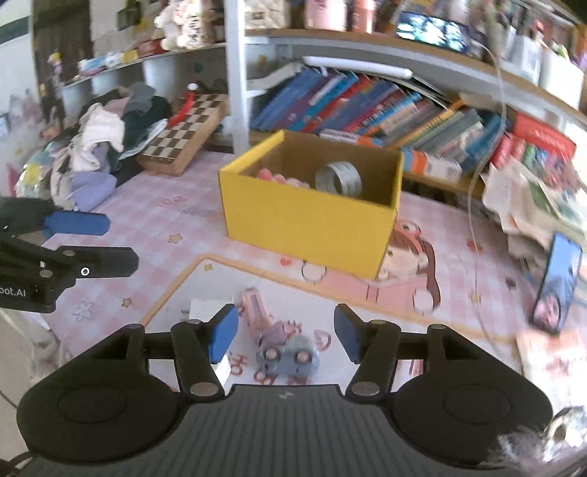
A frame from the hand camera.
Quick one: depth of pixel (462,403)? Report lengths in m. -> about 0.044 m
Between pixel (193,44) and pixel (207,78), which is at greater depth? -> pixel (207,78)
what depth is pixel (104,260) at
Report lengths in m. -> about 0.135 m
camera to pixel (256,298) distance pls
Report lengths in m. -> about 0.327 m
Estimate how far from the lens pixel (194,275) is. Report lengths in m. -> about 0.372 m
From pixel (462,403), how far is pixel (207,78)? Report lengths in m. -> about 1.128 m
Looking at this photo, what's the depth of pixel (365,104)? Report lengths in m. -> about 0.563 m
